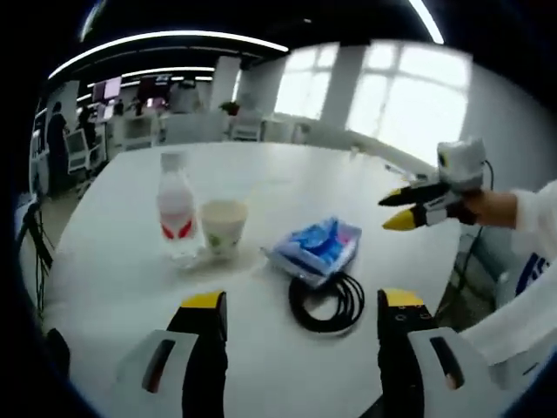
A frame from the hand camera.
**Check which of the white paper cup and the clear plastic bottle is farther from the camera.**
the white paper cup

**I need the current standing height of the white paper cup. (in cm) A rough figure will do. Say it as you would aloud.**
eight centimetres

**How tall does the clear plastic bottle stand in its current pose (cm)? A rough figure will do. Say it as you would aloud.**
seventeen centimetres

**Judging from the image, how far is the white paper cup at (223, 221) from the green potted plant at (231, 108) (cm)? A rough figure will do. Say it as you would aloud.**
three hundred forty-six centimetres

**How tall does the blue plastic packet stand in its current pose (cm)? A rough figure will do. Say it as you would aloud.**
six centimetres

